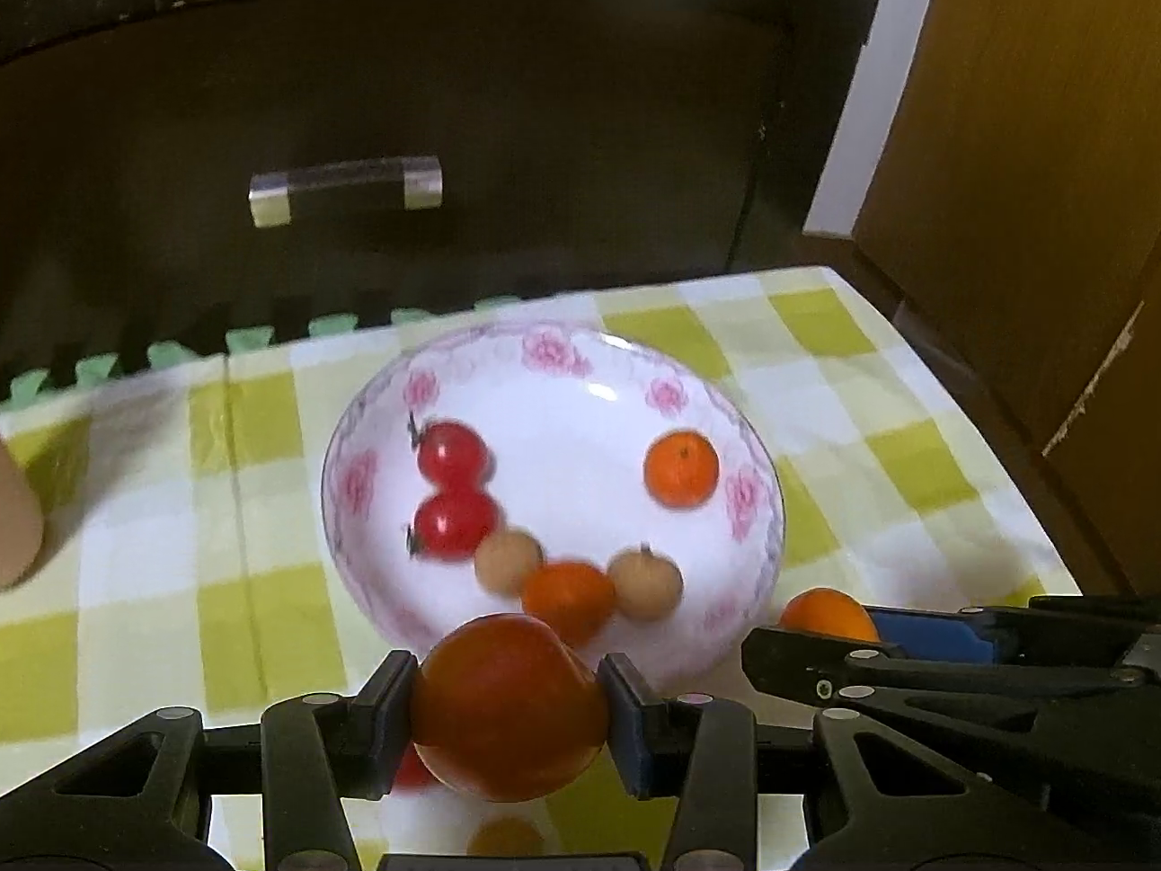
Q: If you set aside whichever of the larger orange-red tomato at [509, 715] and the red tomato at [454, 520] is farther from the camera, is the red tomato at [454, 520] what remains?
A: no
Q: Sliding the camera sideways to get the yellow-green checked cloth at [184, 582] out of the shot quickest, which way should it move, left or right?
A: right
